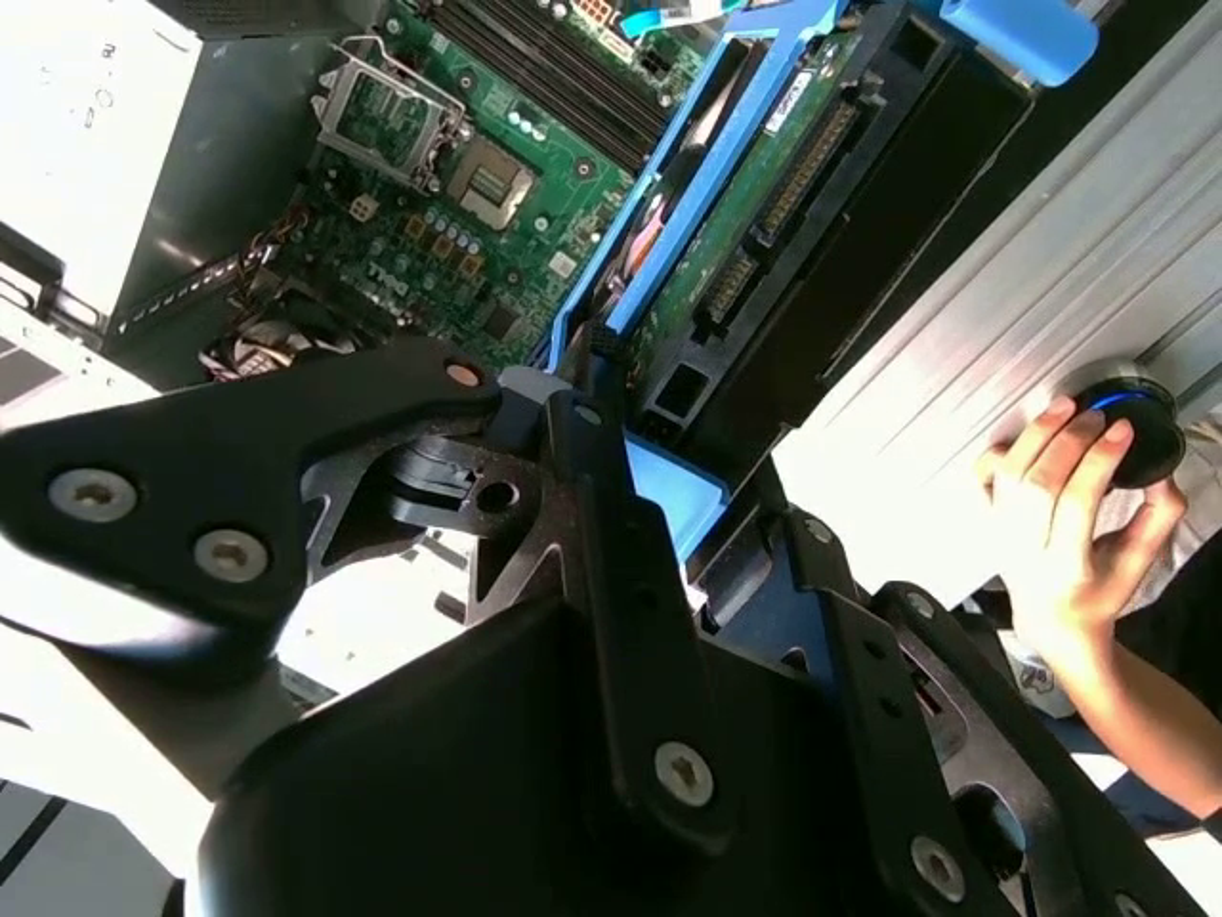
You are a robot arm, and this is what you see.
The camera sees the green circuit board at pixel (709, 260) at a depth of 134 millimetres.
